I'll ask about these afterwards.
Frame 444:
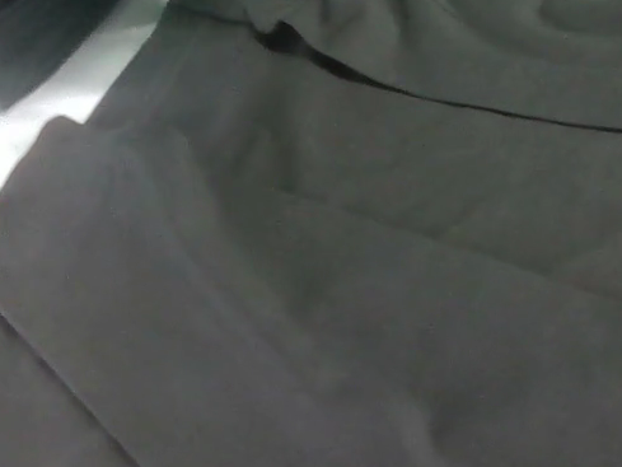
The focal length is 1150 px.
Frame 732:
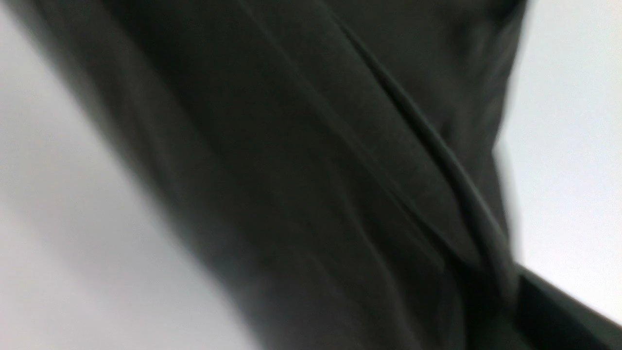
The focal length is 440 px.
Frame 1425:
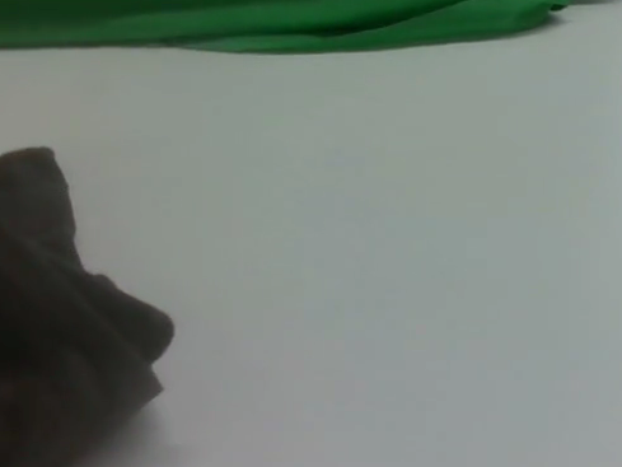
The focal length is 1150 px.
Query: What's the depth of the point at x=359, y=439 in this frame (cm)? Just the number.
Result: 35.3
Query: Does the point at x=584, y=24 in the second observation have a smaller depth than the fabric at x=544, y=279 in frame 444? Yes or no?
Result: Yes.
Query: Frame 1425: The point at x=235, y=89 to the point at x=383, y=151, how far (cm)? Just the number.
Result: 9.8
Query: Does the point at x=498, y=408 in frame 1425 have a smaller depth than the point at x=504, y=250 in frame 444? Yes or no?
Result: Yes.
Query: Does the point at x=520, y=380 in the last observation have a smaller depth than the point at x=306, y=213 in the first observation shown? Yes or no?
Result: Yes.
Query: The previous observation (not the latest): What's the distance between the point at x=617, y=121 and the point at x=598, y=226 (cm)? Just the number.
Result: 8.9
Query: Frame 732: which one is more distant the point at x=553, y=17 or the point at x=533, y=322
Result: point at x=553, y=17
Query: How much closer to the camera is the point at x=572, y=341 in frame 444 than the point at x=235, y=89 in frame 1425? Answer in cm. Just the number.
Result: 15.9
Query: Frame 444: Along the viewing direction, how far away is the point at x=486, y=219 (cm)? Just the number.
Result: 45.6
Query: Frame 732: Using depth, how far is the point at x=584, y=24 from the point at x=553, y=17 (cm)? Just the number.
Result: 2.9
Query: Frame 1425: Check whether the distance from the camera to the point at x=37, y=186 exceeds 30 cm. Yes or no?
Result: Yes.
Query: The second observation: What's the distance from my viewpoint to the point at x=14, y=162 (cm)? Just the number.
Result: 22.9
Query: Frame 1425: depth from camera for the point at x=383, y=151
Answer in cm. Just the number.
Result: 50.8
